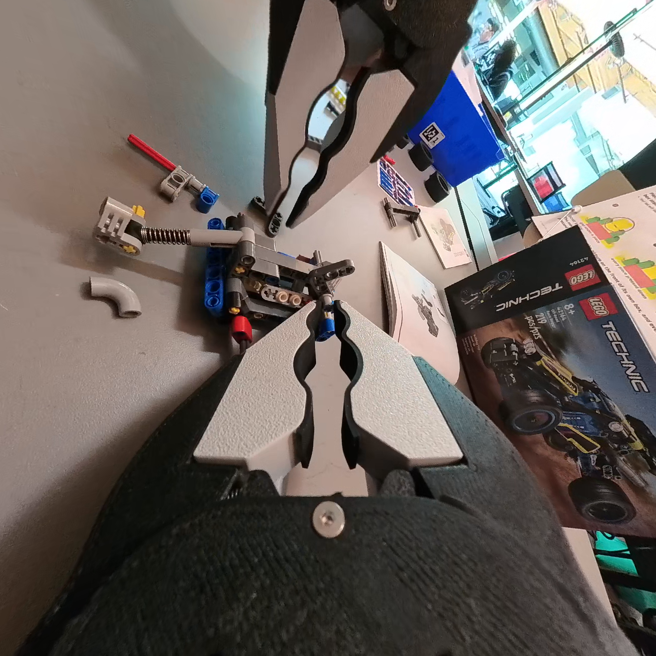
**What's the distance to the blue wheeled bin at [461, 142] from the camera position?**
Roughly 20 in.

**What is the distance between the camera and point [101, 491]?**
Roughly 4 in.

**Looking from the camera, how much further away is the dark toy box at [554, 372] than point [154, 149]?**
Roughly 4 in.

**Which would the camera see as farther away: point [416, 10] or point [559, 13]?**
Point [559, 13].

